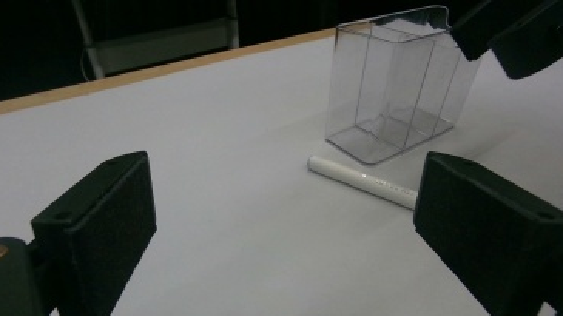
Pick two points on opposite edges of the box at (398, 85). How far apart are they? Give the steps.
Actual size ~ 13.6 cm
Edges: (329, 99), (477, 70)
Apparent size = sqrt((477 - 329)**2 + (99 - 70)**2) = 151 px
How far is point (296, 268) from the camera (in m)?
0.20
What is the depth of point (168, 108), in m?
0.39
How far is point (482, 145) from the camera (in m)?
0.32
